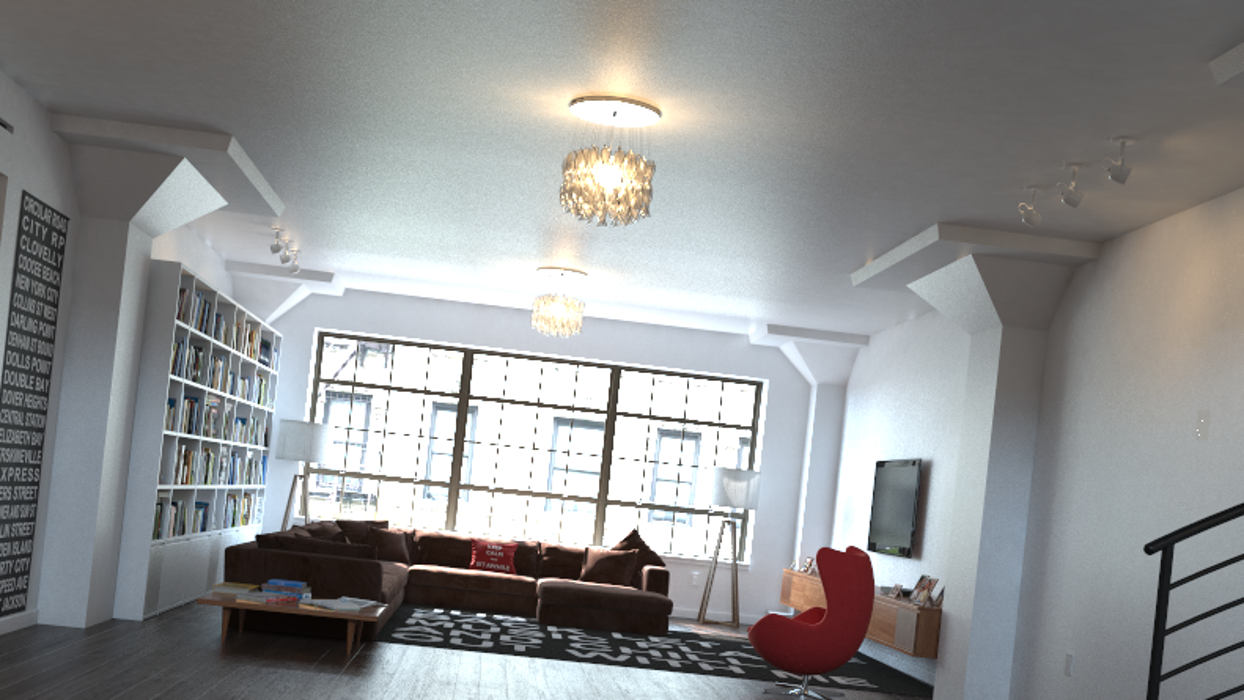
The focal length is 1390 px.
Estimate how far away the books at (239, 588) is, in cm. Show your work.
Endpoints: (212, 587), (260, 587)
Real size ≈ 31.6 cm
Size in pixels = 260 - 212 = 48 px
Depth = focal length · real size / size in pixels = 1390 · 31.6 / 48 = 915.1 cm
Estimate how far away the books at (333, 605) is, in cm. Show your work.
Endpoints: (300, 602), (366, 604)
Real size ≈ 42.5 cm
Size in pixels = √((366 - 300)² + (604 - 602)²) = 66 px
Depth = focal length · real size / size in pixels = 1390 · 42.5 / 66 = 895.1 cm
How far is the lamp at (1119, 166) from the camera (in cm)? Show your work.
Endpoints: (1122, 136), (1118, 184)
Real size ≈ 21.4 cm
Size in pixels = √((1122 - 1118)² + (184 - 136)²) = 48 px
Depth = focal length · real size / size in pixels = 1390 · 21.4 / 48 = 619.7 cm
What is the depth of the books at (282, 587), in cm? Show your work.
Endpoints: (260, 587), (311, 592)
Real size ≈ 34.3 cm
Size in pixels = √((311 - 260)² + (592 - 587)²) = 51 px
Depth = focal length · real size / size in pixels = 1390 · 34.3 / 51 = 934.8 cm
